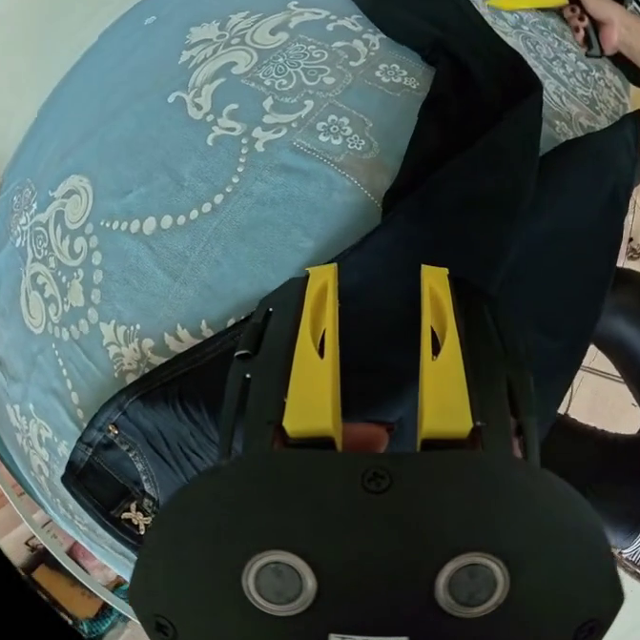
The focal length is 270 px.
How far is the surface at (167, 111) from where the picture was taken, in mm? Roughly is fine. Digits only.
=> 226
Taking 500 mm as the threshold, is the surface at (576, 293) beyond it from the camera? True or false?
=> False
Distance of the surface at (167, 111) relative to the surface at (191, 89), in mm? Roughly is fine. Digits only.
=> 37
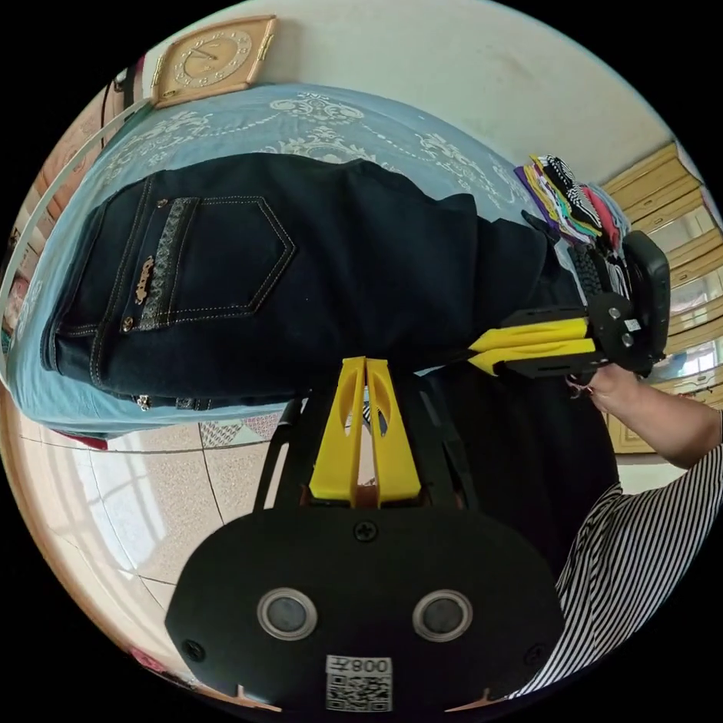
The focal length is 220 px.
How far is the surface at (224, 450) from where the picture was taken, in mm? Roughly is fine. Digits only.
=> 557
Taking 1000 mm as the threshold, is the surface at (208, 446) beyond it from the camera? True or false?
=> False
Distance of the surface at (301, 489) relative to the surface at (456, 522), in mm? Roughly is fine. Digits only.
=> 47
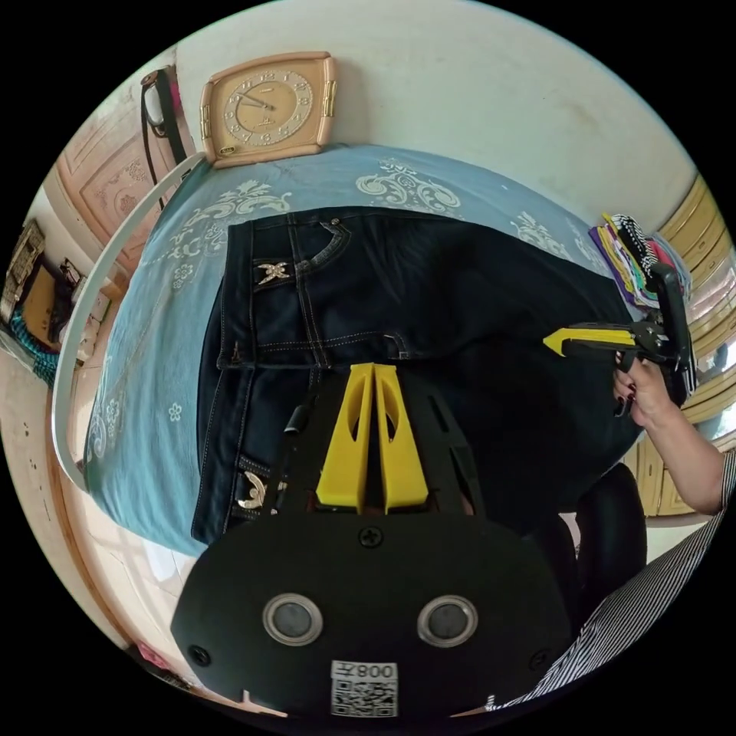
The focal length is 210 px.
How far is the surface at (184, 297) from where the picture was taken, in mm? Roughly is fine. Digits only.
=> 231
Taking 300 mm as the threshold, is the surface at (264, 408) beyond it from the camera? True or false?
=> False
Distance of the surface at (264, 408) relative to the surface at (218, 310), in mm? Roughly is fine. Digits only.
=> 132
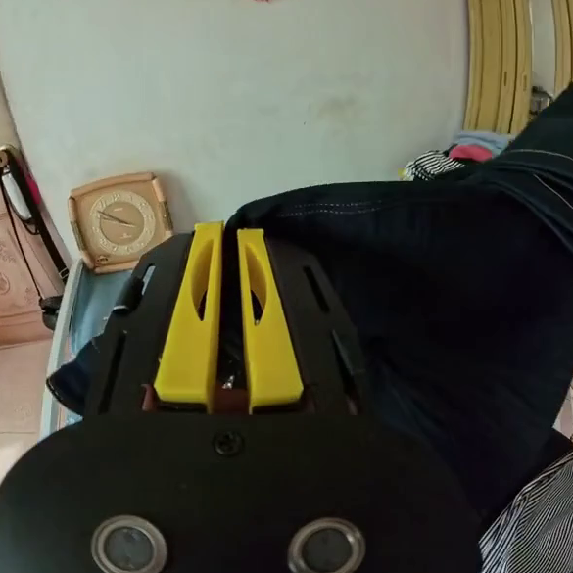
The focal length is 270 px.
How far is the surface at (4, 210) from where the picture was taken, in mm? Roughly is fine. Digits only.
=> 690
Taking 2000 mm as the threshold, is the surface at (31, 320) beyond it from the camera? True or false?
=> False
Distance of the surface at (336, 46) relative to the surface at (71, 184), in mm? Roughly is fine. Digits only.
=> 1167
